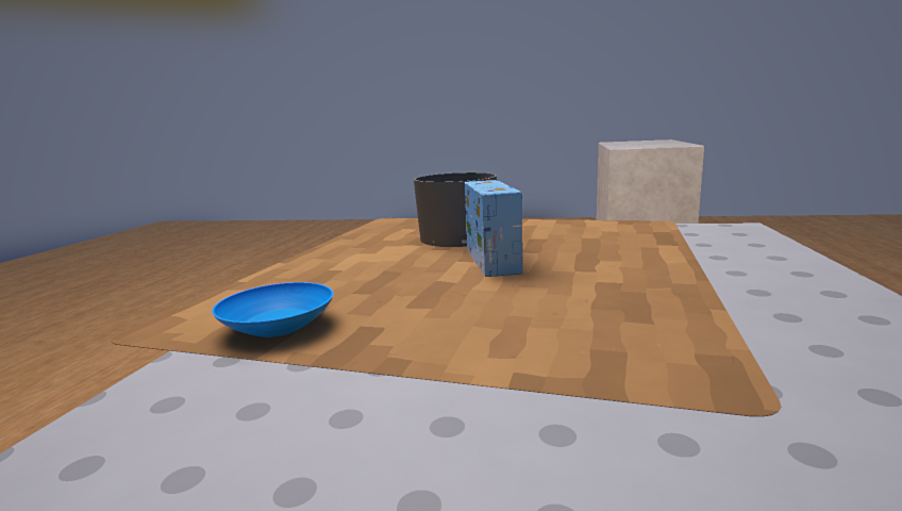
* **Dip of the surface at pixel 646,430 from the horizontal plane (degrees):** 0
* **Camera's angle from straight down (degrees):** 75
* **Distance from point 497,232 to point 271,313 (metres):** 0.202
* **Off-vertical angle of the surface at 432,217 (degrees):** 3
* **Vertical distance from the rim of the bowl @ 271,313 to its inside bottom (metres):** 0.016
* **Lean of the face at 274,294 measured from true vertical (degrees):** 43
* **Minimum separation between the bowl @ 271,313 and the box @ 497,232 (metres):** 0.144
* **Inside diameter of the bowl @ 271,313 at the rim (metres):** 0.080
